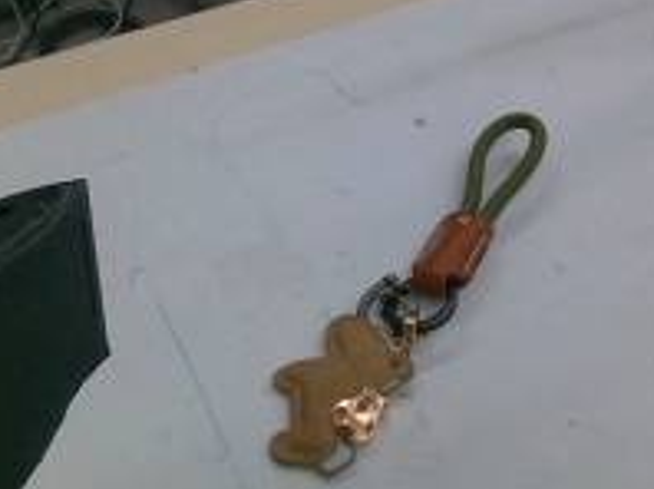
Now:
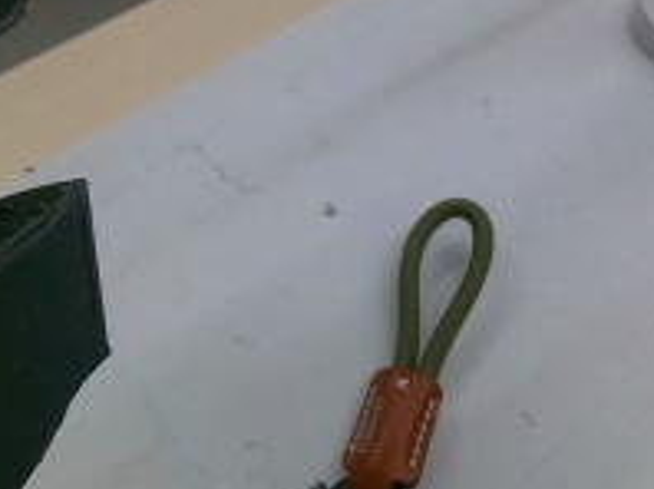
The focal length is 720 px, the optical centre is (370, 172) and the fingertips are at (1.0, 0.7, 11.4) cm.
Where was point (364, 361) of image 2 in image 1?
[436, 213]
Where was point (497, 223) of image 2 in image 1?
[550, 135]
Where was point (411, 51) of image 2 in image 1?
[496, 31]
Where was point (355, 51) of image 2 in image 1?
[451, 26]
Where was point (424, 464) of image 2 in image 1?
[474, 273]
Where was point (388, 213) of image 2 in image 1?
[466, 128]
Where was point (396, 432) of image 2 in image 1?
[455, 248]
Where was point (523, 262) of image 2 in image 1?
[567, 172]
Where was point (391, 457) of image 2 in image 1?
[450, 261]
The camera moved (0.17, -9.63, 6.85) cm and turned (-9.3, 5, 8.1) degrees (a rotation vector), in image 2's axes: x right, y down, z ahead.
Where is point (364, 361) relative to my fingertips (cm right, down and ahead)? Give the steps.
Same point in image 1: (436, 213)
Lens distortion: small
Without the rotation = (436, 213) rotated by (9.3, -5, -8.1) degrees = (370, 91)
Parallax in y = 91 − 361 = -270 px
Pixels from centre = 91 − 172 = -81 px
Depth = (focal length × move down − pixels from centre × move ahead) / parallax = (720 × (-9.63) − (-81) × 6.85) / (-270) = (-6933.6 − (-554.85)) / (-270) = -6378.75 / (-270) = 23.6 cm
Right of the camera = (x − centre x) × depth / focal length = (364 − 370) × 23.6 / 720 = -0.2 cm
Down from the camera = (y − centre y) × depth / focal length = (361 − 172) × 23.6 / 720 = 6.2 cm
From the fingertips = (right, down, depth) − fingertips = (-0.2, 6.2, 23.6) − (1.0, 0.7, 11.4) = (-1.2, 5.5, 12.2) cm
Between the fingers? no
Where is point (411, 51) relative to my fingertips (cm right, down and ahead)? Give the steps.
Same point in image 1: (496, 31)
Lens distortion: small
Without the rotation = (496, 31) rotated by (9.3, -5, -8.1) degrees = (406, -106)
Parallax in y = -106 − 51 = -157 px
Pixels from centre = -106 − 172 = -278 px
Depth = (focal length × move down − pixels from centre × move ahead) / parallax = (720 × (-9.63) − (-278) × 6.85) / (-157) = (-6933.6 − (-1904.3)) / (-157) = -5029.3 / (-157) = 32.0 cm
Right of the camera = (x − centre x) × depth / focal length = (411 − 370) × 32.0 / 720 = 1.8 cm
Down from the camera = (y − centre y) × depth / focal length = (51 − 172) × 32.0 / 720 = -5.4 cm
From the fingertips = (right, down, depth) − fingertips = (1.8, -5.4, 32.0) − (1.0, 0.7, 11.4) = (0.8, -6.1, 20.6) cm
Between the fingers? no
